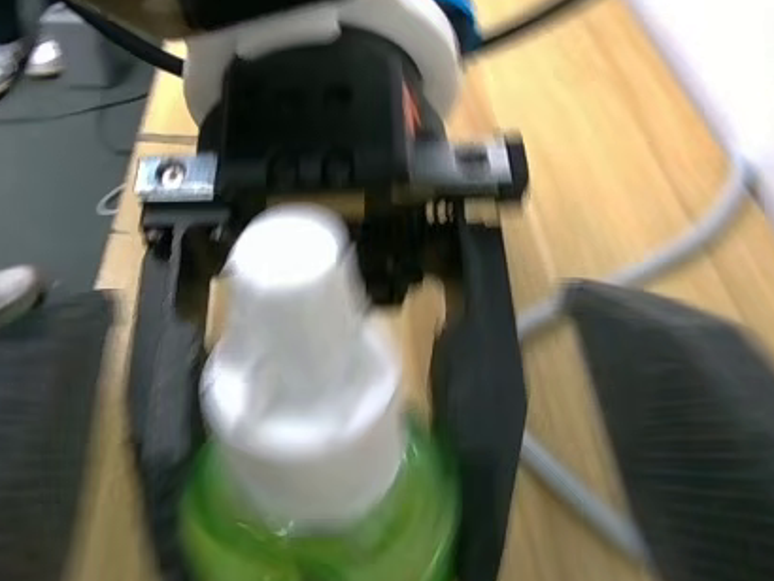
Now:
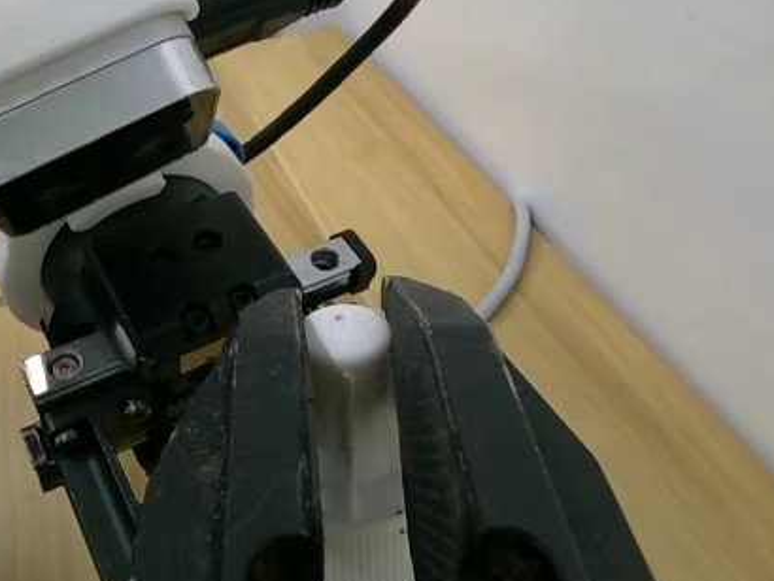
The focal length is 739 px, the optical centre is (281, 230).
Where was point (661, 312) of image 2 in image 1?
out of view
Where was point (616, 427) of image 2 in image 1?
out of view
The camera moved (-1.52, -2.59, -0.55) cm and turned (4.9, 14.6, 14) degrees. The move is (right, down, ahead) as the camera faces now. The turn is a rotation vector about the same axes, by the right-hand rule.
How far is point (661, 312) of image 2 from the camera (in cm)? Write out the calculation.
Match in image 1: out of view, so can't triangulate
Estimated depth: about 29.2 cm
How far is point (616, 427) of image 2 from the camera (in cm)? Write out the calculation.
Match in image 1: out of view, so can't triangulate
Estimated depth: about 27.6 cm
